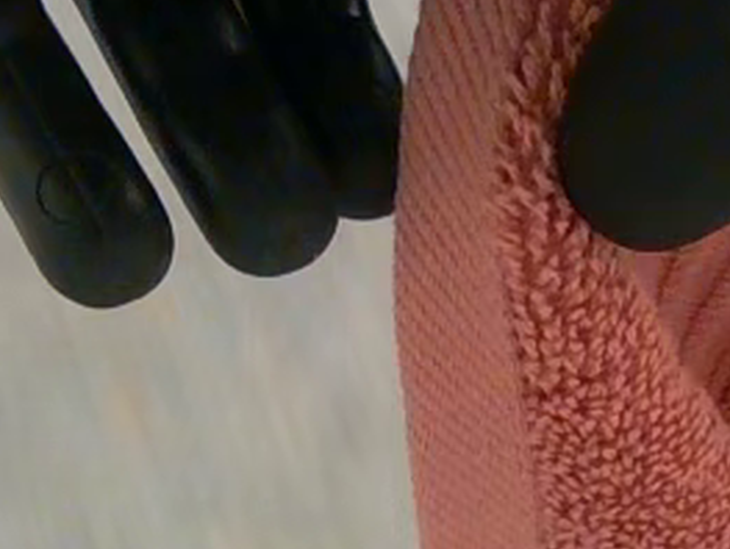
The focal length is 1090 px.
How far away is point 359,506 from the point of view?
59.1 cm

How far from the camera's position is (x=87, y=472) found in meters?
0.576

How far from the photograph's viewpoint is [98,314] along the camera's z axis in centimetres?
57.8

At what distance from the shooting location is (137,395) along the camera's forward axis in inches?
22.82

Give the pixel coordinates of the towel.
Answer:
[614,500]

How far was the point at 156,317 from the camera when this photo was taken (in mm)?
582

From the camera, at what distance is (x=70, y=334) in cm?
57.7

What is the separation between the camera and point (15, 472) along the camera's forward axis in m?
0.572
